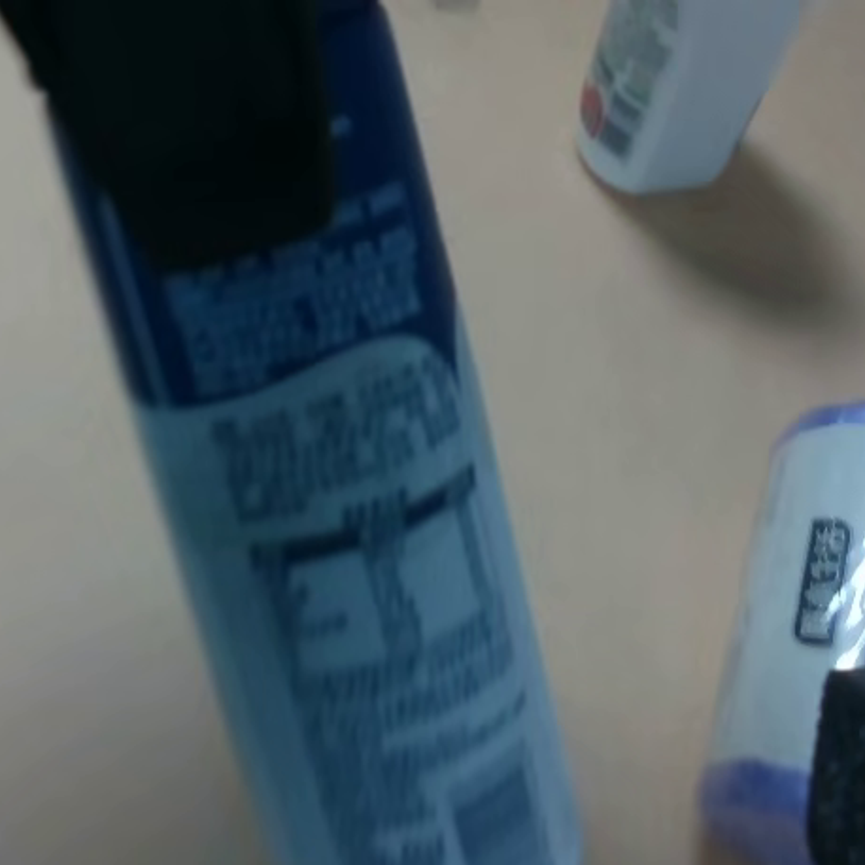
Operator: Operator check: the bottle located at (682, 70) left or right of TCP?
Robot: Right, judging by the image.
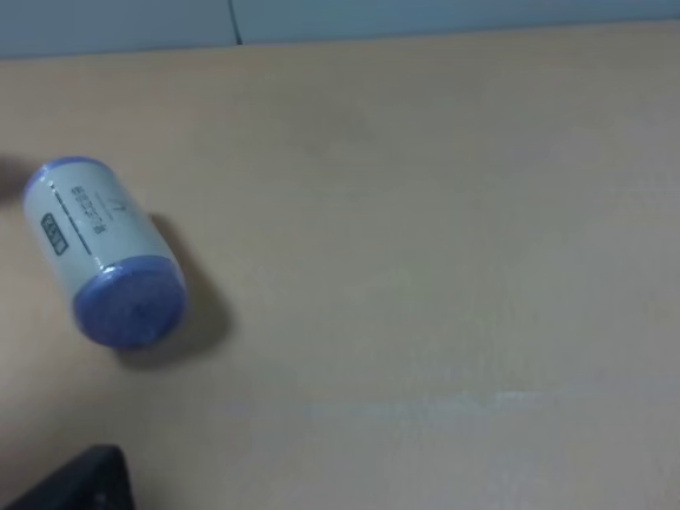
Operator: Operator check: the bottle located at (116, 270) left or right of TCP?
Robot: Left, judging by the image.
